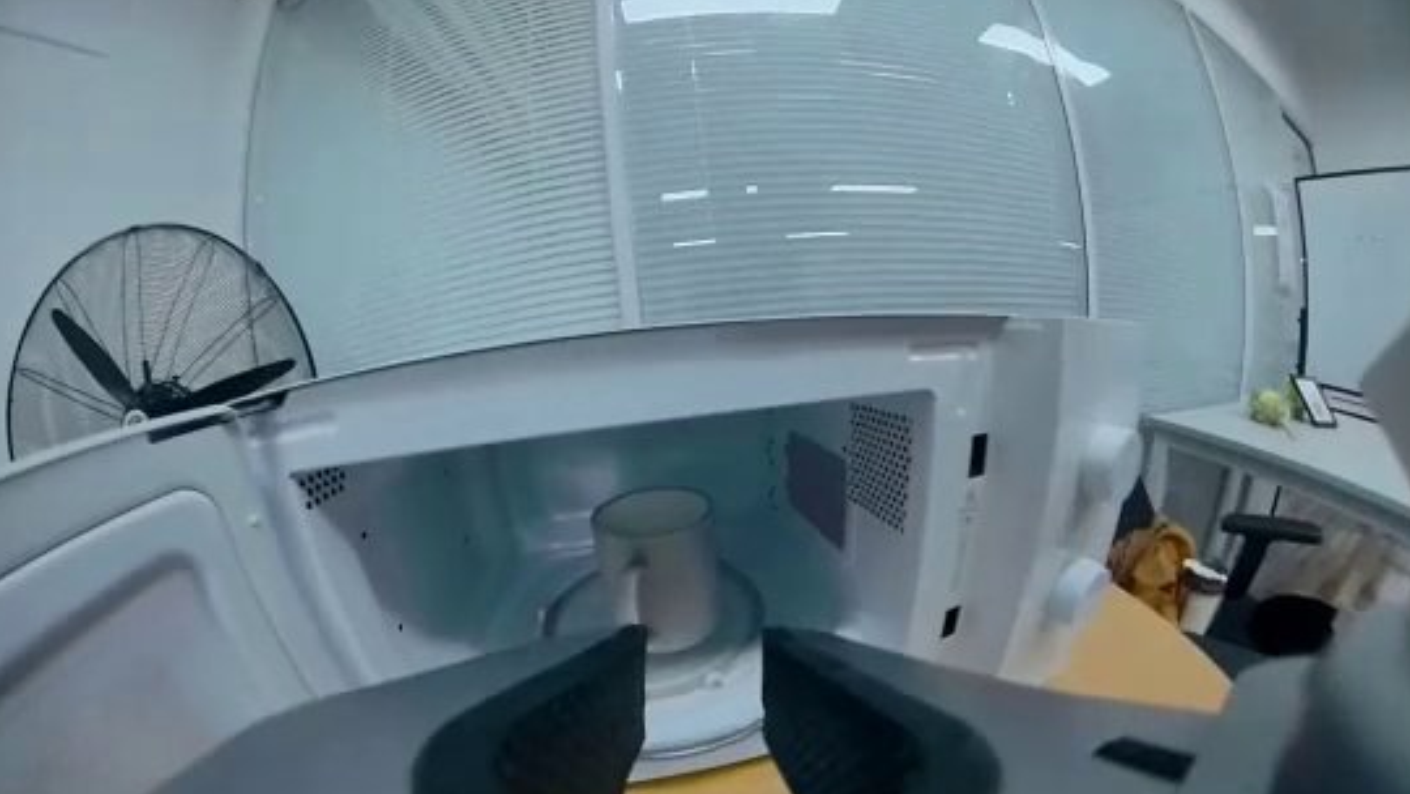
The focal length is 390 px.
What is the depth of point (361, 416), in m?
0.12
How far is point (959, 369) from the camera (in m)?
0.16
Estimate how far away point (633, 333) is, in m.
0.13
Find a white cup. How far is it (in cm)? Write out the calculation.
Position in the image: (656, 552)
Endpoints: (601, 576), (716, 565)
Size in pixels = sqrt((716 - 601)^2 + (576 - 565)^2) = 116 px
Physical size: about 7.2 cm
Depth = focal length * physical size / size in pixels = 390 * 7.2 / 116 = 24.2 cm
